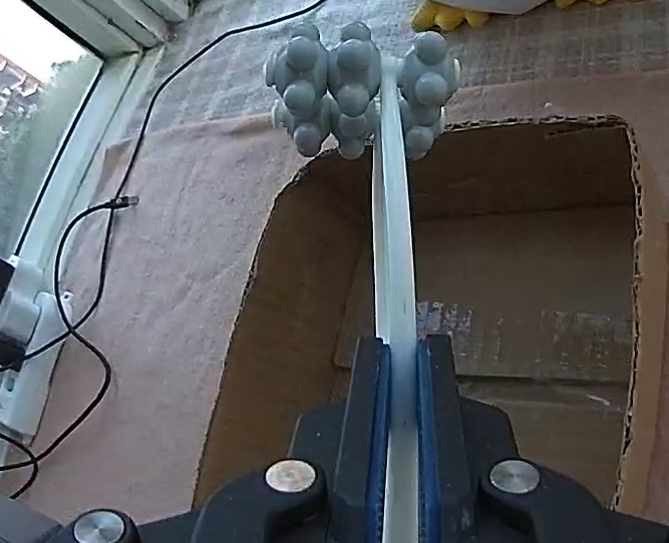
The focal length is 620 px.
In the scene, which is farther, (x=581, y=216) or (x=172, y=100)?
(x=172, y=100)

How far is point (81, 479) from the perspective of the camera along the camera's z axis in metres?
0.42

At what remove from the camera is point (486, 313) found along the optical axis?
26.5cm

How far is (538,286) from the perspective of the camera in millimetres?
254

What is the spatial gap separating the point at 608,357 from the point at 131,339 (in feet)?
1.09

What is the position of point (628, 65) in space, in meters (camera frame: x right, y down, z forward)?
(0.145, -0.101, 0.271)

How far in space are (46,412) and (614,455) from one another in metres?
0.44

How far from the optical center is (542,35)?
31.3cm

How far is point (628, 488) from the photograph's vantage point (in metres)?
0.16

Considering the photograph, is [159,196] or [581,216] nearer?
[581,216]

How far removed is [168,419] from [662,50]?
357 mm

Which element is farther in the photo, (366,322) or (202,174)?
(202,174)

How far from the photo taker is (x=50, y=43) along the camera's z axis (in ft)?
1.88

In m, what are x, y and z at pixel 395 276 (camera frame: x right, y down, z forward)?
(0.013, 0.001, 0.130)

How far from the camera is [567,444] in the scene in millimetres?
224

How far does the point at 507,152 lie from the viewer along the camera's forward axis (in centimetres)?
23.6

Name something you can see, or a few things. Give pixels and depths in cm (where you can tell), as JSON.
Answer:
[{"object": "cardboard box", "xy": [651, 201]}, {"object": "long massage roller", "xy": [395, 221], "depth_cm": 13.5}]

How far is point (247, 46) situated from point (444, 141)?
31.8cm
